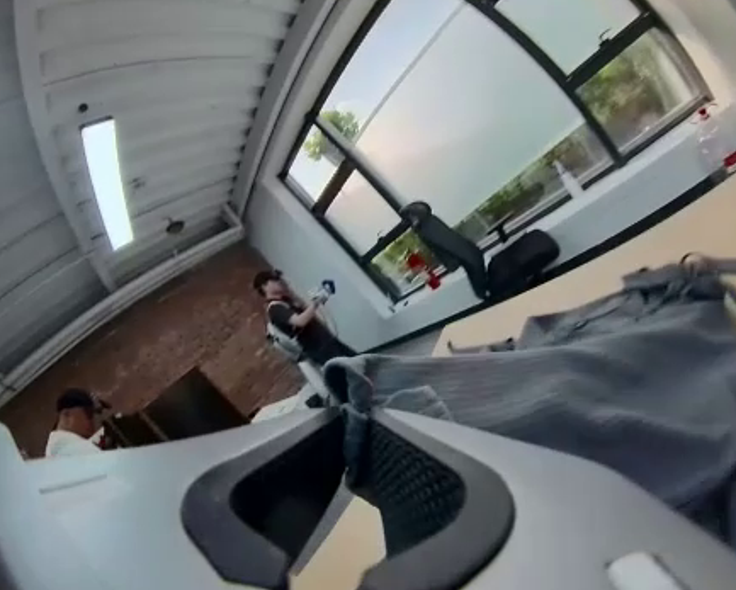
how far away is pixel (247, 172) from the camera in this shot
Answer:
About 251.2 cm.
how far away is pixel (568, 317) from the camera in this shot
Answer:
About 37.0 cm.
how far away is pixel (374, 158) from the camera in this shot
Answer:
About 221.7 cm.
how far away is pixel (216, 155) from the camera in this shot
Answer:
About 212.7 cm.
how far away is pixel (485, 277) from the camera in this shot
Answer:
About 150.1 cm.
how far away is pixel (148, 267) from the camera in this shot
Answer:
About 251.8 cm.
